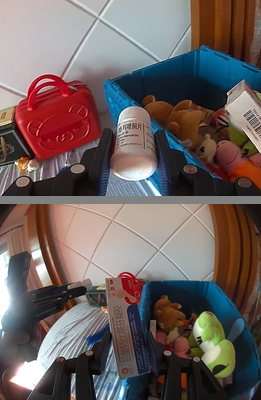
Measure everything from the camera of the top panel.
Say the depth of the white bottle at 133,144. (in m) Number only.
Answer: 0.10
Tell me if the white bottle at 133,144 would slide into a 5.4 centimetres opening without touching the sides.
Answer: Yes.
